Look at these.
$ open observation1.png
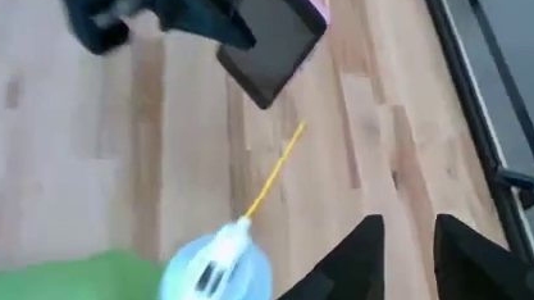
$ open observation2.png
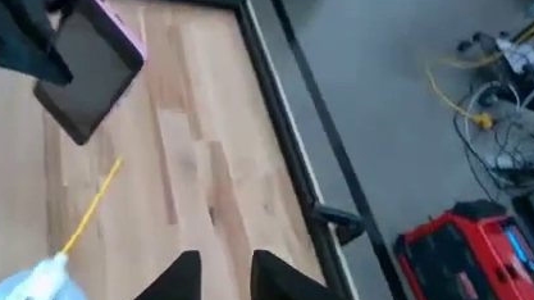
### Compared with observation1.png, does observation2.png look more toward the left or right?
right

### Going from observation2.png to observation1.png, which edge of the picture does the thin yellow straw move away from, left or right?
left

